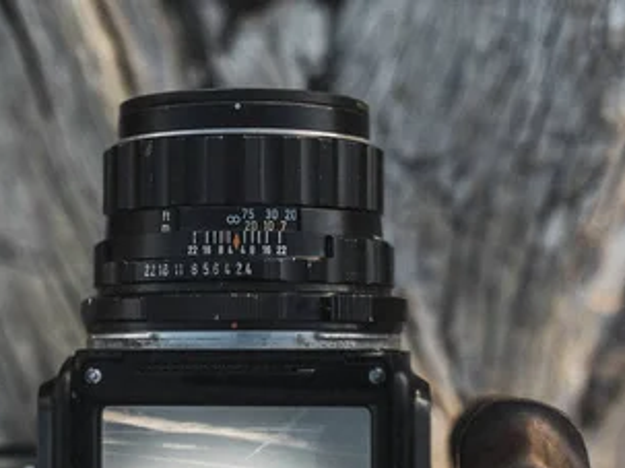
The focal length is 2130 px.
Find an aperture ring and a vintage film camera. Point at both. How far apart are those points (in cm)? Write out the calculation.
Aperture ring: at (244, 312), depth ~ 55.4 cm
Vintage film camera: at (244, 456), depth ~ 55.2 cm
Gap in the image plane ~ 3.8 cm
Depth gap = 55.4 - 55.2 = 0.2 cm
Total distance = sqrt(gap in the image plane**2 + depth gap**2) = sqrt(3.8**2 + 0.2**2) = 3.8 cm
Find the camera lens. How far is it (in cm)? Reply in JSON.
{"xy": [244, 217], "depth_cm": 55.7}
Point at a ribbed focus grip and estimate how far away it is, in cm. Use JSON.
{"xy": [242, 172], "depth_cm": 55.6}
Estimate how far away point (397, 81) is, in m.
0.68
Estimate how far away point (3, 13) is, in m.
0.69
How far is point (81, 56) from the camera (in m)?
0.68
